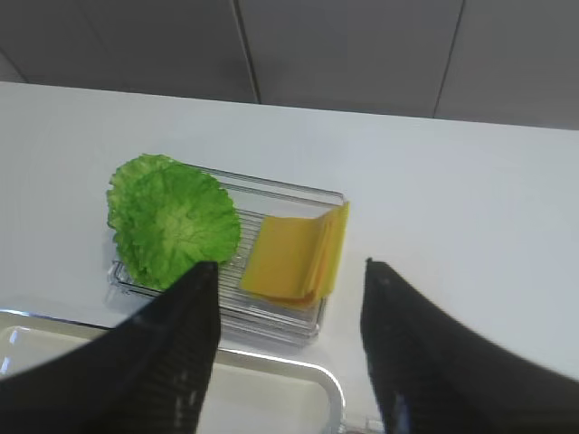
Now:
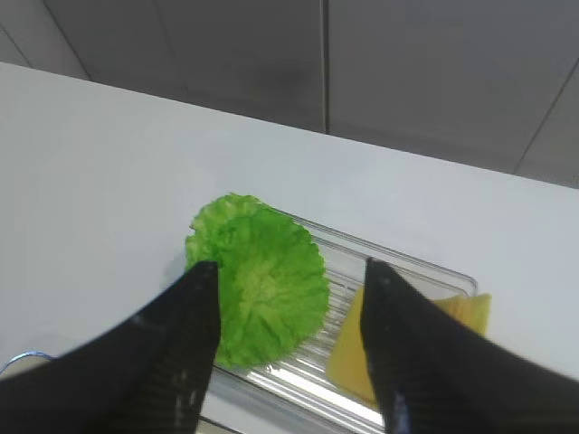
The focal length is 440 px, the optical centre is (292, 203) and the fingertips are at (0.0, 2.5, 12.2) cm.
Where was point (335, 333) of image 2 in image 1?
[246, 257]
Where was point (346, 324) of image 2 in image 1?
[254, 248]
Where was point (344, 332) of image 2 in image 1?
[252, 254]
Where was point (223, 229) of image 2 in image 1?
[139, 182]
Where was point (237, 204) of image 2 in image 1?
[150, 163]
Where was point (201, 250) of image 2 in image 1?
[121, 200]
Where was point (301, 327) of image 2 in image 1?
[218, 256]
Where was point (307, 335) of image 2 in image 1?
[223, 261]
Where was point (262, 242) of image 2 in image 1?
[176, 191]
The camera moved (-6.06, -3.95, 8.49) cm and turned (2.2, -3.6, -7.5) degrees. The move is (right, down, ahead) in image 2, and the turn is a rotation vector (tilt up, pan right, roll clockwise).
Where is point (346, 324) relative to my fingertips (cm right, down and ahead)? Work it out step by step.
In image 1: (254, 248)
Lens distortion: small
Without the rotation = (254, 248) rotated by (-2.2, 3.6, 7.5) degrees = (275, 261)
Shift in x = 275 − 346 = -71 px
Pixels from centre = 275 − 292 = -17 px
Depth = (focal length × move right − pixels from centre × move ahead) ÷ shift = (440 × (-6.06) − (-17) × 8.49) ÷ (-71) = (-2666.4 − (-144.33)) ÷ (-71) = -2522.07 ÷ (-71) = 35.5 cm
Right of the camera = (x − centre x) × depth ÷ focal length = (346 − 292) × 35.5 ÷ 440 = 4.4 cm
Down from the camera = (y − centre y) × depth ÷ focal length = (324 − 203) × 35.5 ÷ 440 = 9.8 cm
From the fingertips = (right, down, depth) − fingertips = (4.4, 9.8, 35.5) − (0.0, 2.5, 12.2) = (4.4, 7.3, 23.3) cm
Between the fingers? no
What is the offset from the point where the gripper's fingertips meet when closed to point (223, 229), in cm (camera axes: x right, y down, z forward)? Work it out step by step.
In image 1: (139, 182)
Lens distortion: small
Without the rotation = (139, 182) rotated by (-2.2, 3.6, 7.5) degrees = (172, 182)
Shift in x = 172 − 223 = -51 px
Pixels from centre = 172 − 292 = -120 px
Depth = (focal length × move right − pixels from centre × move ahead) ÷ shift = (440 × (-6.06) − (-120) × 8.49) ÷ (-51) = (-2666.4 − (-1018.8)) ÷ (-51) = -1647.6 ÷ (-51) = 32.3 cm
Right of the camera = (x − centre x) × depth ÷ focal length = (223 − 292) × 32.3 ÷ 440 = -5.1 cm
Down from the camera = (y − centre y) × depth ÷ focal length = (229 − 203) × 32.3 ÷ 440 = 1.9 cm
From the fingertips = (right, down, depth) − fingertips = (-5.1, 1.9, 32.3) − (0.0, 2.5, 12.2) = (-5.1, -0.6, 20.1) cm
Between the fingers? no
